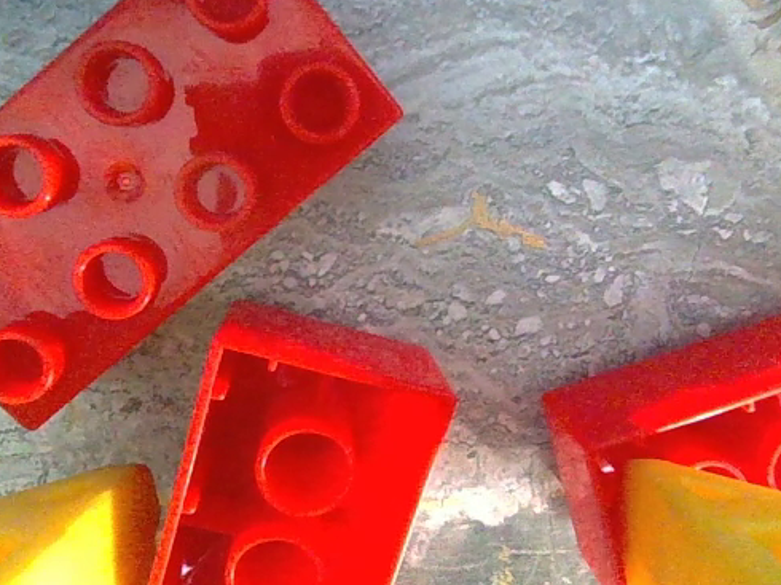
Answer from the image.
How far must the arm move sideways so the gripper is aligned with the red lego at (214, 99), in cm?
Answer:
left: 2.0
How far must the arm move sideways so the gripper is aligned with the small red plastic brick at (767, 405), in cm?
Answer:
right: 5.8
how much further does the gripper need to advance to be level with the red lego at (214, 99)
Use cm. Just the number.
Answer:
0.6
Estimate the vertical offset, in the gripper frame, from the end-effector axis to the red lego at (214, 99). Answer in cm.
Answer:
up: 5.7
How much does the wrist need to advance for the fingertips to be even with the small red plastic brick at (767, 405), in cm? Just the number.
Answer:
0.7
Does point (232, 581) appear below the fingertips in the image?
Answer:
yes
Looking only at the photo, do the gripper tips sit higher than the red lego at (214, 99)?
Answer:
no
